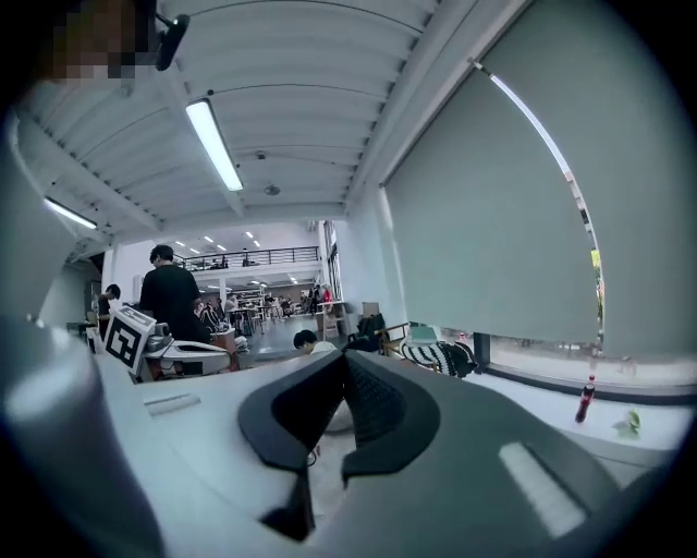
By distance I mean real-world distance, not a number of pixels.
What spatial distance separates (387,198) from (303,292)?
12.385 feet

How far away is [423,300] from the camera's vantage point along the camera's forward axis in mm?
1619

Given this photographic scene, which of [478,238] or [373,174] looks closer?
[478,238]

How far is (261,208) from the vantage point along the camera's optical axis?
8.988ft

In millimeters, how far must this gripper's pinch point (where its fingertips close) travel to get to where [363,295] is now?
2723

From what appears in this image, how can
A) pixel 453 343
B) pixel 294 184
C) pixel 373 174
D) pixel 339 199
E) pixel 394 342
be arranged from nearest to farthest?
1. pixel 453 343
2. pixel 394 342
3. pixel 373 174
4. pixel 294 184
5. pixel 339 199

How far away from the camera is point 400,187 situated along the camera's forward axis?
1.774 meters

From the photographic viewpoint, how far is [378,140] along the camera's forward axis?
148.8cm

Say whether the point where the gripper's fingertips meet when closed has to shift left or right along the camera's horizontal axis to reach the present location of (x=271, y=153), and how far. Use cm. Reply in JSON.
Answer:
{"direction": "left", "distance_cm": 91.7}

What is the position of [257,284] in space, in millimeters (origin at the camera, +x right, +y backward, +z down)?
(-2769, -4662, 344)

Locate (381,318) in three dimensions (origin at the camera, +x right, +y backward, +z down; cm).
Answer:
(45.6, -213.5, 60.5)

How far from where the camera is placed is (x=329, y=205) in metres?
3.058

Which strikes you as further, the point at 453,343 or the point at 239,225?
the point at 239,225

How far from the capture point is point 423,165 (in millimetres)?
1338

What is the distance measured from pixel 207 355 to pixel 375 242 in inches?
83.93

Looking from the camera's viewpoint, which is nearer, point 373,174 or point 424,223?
point 424,223

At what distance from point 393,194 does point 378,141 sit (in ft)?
2.190

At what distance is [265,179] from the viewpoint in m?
2.064

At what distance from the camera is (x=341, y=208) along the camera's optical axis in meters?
3.110

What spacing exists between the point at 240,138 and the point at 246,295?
14.204 feet

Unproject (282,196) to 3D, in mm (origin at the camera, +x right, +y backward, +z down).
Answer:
(-1137, -2601, -1346)

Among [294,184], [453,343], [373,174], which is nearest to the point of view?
[453,343]

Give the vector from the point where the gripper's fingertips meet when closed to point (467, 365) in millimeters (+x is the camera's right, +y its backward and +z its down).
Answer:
(775, -726, 536)

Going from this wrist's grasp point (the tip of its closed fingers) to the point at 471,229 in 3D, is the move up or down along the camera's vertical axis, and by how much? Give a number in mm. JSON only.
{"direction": "up", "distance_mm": 374}

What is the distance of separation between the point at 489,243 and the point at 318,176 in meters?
2.320

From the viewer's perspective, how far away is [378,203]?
2.100m

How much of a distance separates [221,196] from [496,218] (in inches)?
136.37
